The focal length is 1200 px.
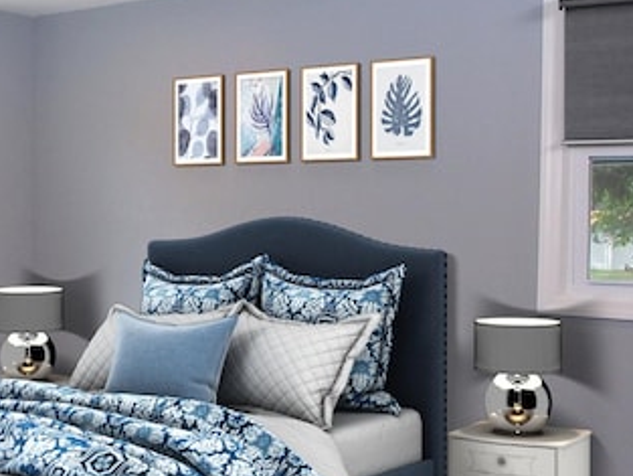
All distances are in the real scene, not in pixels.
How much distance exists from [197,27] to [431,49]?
1233mm

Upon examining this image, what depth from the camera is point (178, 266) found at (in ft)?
18.1

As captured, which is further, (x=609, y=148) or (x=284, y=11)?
(x=284, y=11)

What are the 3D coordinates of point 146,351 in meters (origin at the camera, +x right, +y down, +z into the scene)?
(-0.62, 0.41, 4.37)

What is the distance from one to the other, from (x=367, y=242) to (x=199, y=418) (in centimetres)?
156

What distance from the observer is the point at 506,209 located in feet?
15.4

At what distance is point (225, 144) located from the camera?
216 inches

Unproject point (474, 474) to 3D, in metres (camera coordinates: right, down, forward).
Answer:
(0.57, 0.86, 4.33)

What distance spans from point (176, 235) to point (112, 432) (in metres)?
2.22

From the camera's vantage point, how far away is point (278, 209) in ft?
17.5

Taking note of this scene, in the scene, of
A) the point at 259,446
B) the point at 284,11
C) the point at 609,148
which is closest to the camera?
the point at 259,446

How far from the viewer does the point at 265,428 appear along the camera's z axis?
3.96 meters

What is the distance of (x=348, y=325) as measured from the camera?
4493 mm

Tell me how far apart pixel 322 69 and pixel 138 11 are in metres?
1.11

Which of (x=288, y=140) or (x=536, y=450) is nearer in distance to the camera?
(x=536, y=450)

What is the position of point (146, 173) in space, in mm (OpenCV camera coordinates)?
(-812, -308, 5753)

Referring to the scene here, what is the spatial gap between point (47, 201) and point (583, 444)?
3069 millimetres

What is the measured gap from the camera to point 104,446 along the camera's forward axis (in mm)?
3250

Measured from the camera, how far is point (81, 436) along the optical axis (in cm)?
333

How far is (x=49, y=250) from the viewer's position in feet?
20.0

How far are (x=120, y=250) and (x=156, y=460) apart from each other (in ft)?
8.85

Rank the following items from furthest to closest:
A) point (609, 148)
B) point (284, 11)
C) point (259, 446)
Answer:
point (284, 11) → point (609, 148) → point (259, 446)
